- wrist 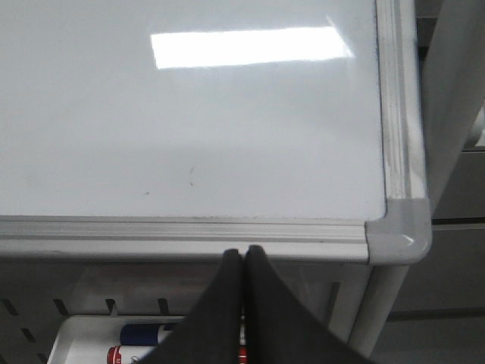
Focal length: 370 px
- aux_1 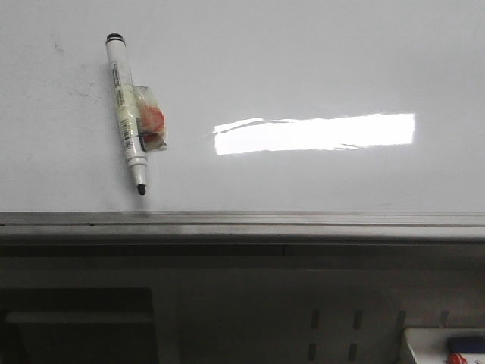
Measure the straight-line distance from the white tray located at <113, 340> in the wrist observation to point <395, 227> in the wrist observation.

Just about 235 millimetres.

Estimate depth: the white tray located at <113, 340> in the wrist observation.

Roughly 298 millimetres from the viewpoint.

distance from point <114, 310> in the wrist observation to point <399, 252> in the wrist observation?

234 millimetres or so.

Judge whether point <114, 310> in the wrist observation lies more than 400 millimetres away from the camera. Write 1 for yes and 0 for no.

0

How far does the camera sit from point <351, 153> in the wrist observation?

Close to 204 millimetres.

